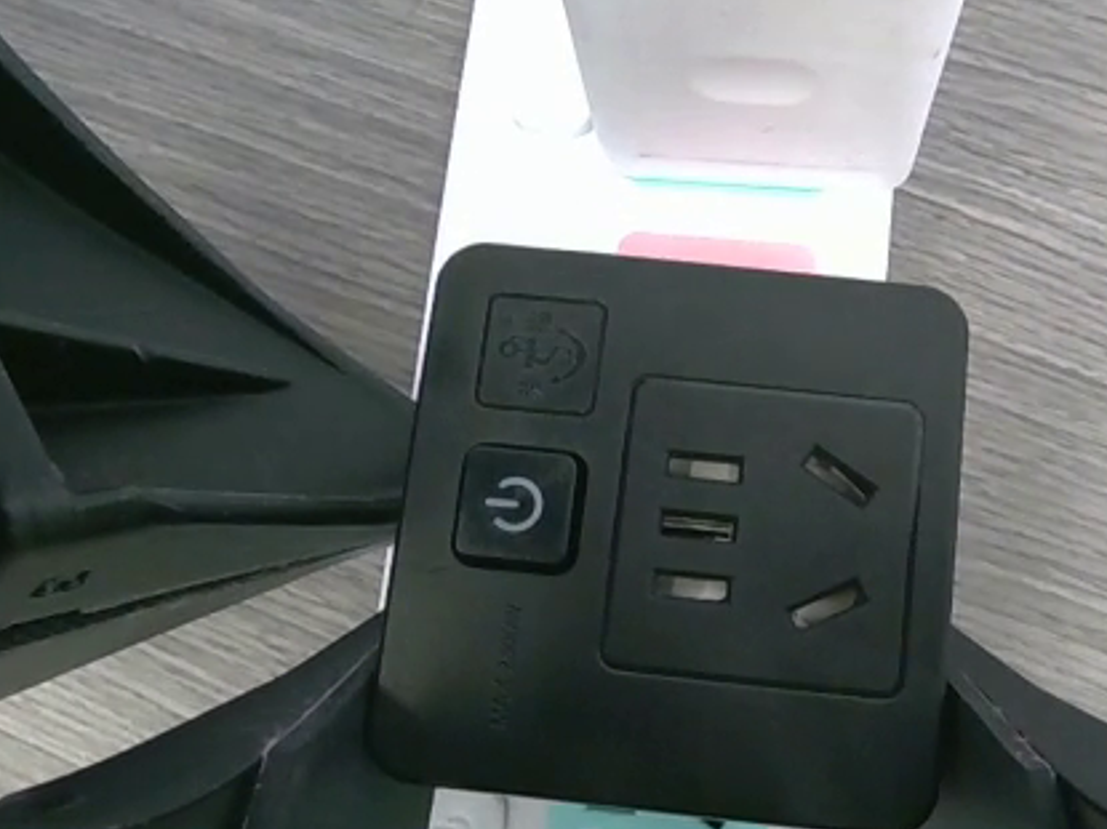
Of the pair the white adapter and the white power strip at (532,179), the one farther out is the white power strip.
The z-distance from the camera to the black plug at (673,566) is 11cm.
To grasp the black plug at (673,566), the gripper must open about 6cm.
